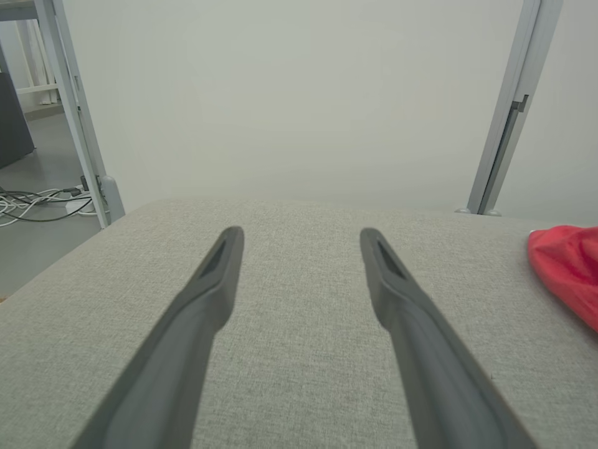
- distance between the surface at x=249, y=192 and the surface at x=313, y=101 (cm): 28.1
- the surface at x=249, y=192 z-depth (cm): 79.7
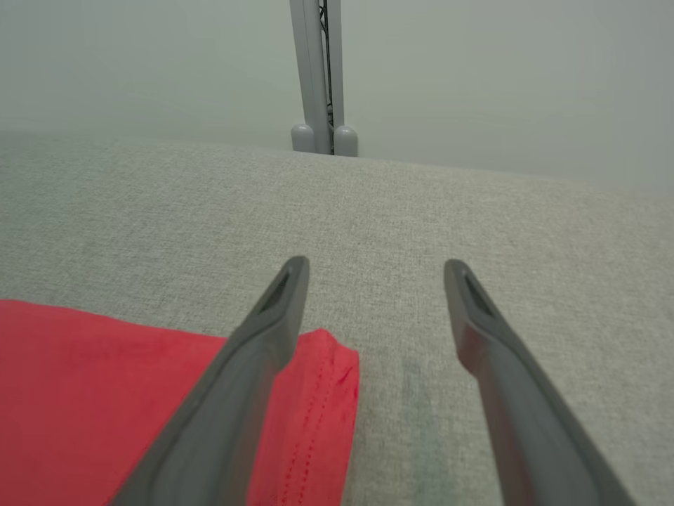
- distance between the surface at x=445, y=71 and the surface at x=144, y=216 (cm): 41.1
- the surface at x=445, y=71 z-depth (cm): 44.5
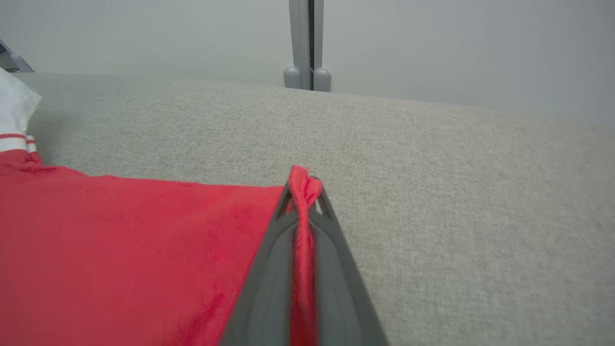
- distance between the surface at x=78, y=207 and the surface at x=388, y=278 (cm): 20.3
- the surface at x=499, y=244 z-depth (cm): 13.8
